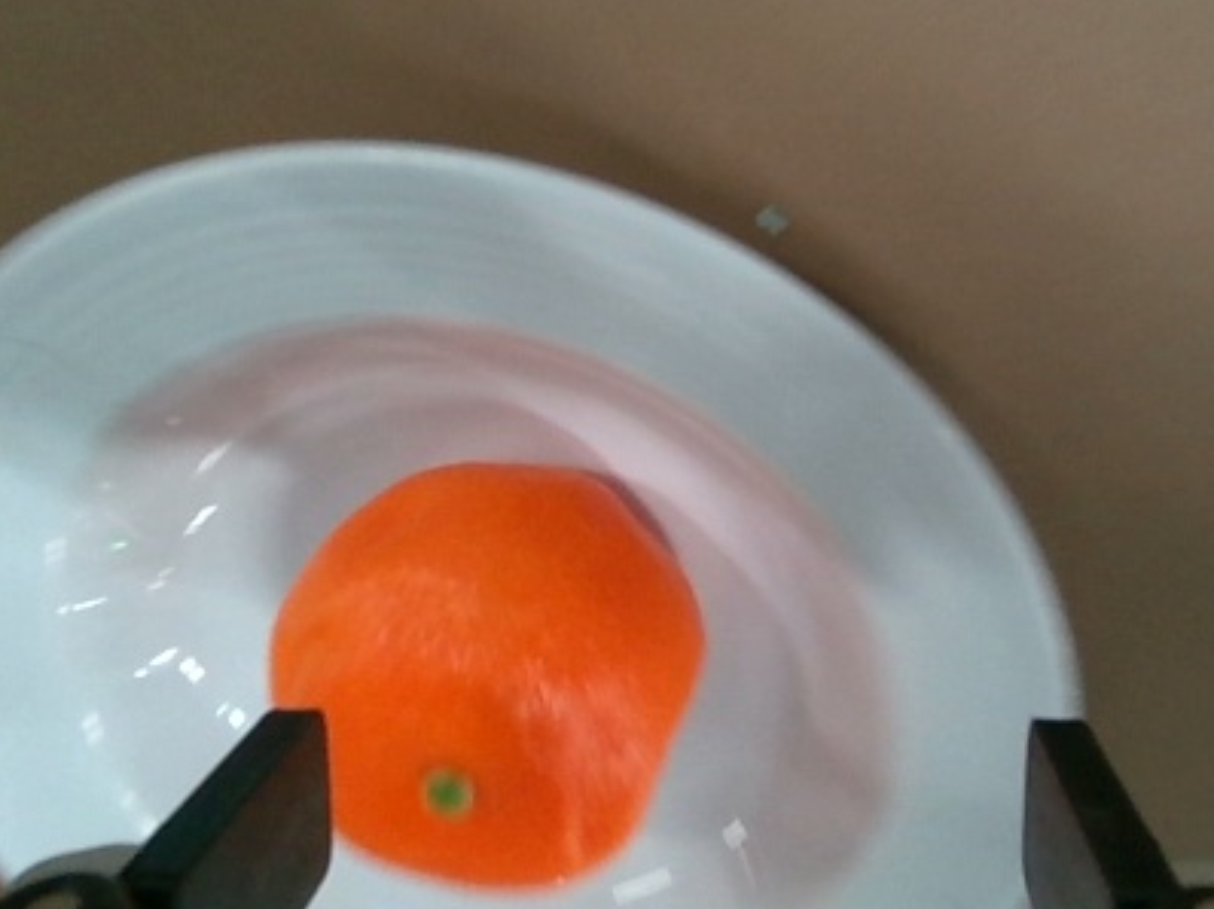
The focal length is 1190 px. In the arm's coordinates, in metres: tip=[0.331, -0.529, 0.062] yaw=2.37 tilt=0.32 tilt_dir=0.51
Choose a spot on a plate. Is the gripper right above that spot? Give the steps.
Plate: at (776, 385)
Where the gripper would land: (723, 566)
Offset right in the picture ≈ 0.011 m
Offset up in the picture ≈ 0.043 m
Picture right, in the arm's axes = (cos(yaw), sin(yaw)) = (cos(2.37), sin(2.37)) = (-0.717, 0.697)
Picture up, in the arm's axes = (-sin(yaw), cos(yaw)) = (-0.697, -0.717)
Move = offset right × picture right + offset up × picture up = 0.011 × (-0.717, 0.697) + 0.043 × (-0.697, -0.717) = (-0.038, -0.023) m
Goal = tip + move = (0.331, -0.529) + (-0.038, -0.023) = (0.293, -0.552) m
Distance to move = √((-0.038)² + (-0.023)²) = 0.044 m
Lined up (within 0.02 m)? 0.044 ≥ 0.02, so no
